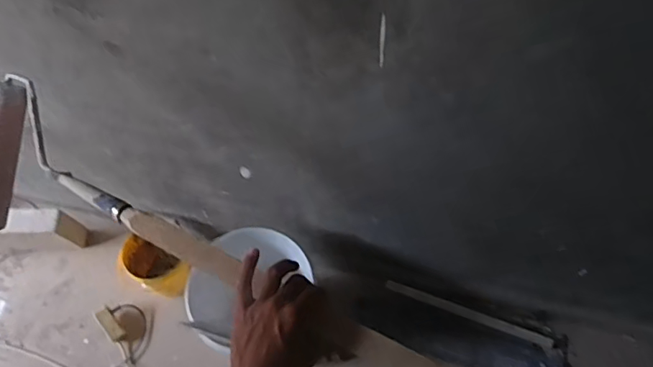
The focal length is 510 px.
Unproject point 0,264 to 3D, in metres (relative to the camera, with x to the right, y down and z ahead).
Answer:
(-1.022, 0.253, 1.594)

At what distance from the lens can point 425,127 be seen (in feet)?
2.925

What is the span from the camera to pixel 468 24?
689mm

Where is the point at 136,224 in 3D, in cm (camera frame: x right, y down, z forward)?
(-23.8, 5.1, 63.5)

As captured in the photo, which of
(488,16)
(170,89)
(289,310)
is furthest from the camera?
(170,89)

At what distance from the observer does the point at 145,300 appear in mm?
1521

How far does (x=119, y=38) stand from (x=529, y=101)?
0.693 metres

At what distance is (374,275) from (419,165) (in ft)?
1.812

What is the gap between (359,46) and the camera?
2.457ft

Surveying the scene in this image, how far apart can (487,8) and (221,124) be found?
1.898ft

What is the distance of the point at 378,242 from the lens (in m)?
1.294

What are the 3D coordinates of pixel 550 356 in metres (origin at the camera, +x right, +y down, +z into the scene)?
(0.614, 0.474, 1.395)

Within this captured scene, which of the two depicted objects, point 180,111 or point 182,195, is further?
point 182,195

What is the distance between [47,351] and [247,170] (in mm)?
872

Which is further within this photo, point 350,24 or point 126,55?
point 126,55

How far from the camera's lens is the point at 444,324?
1.428m

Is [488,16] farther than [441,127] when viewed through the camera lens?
No

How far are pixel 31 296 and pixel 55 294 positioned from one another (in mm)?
74

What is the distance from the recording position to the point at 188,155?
116.5 cm

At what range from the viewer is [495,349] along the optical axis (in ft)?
4.630

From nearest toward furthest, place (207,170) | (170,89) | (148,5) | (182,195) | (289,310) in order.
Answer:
1. (289,310)
2. (148,5)
3. (170,89)
4. (207,170)
5. (182,195)

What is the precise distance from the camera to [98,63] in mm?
962

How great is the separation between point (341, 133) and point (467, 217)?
0.363 m
